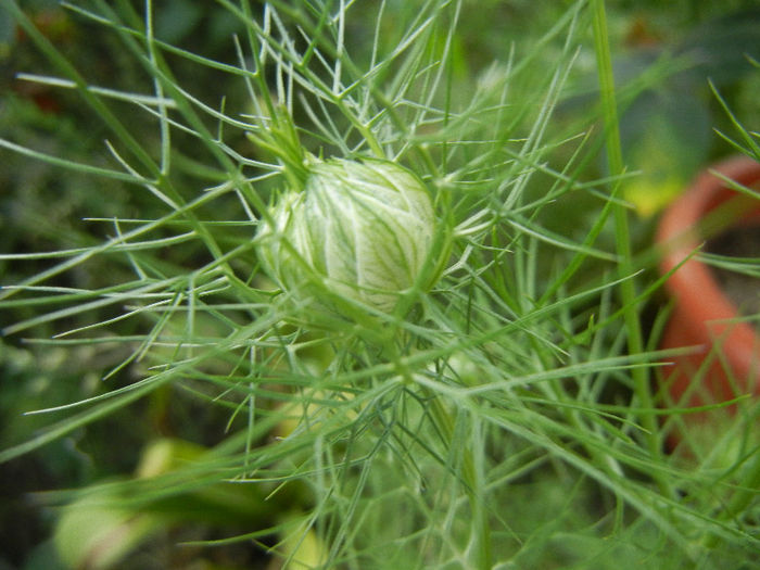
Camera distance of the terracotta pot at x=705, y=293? 39.2 cm.
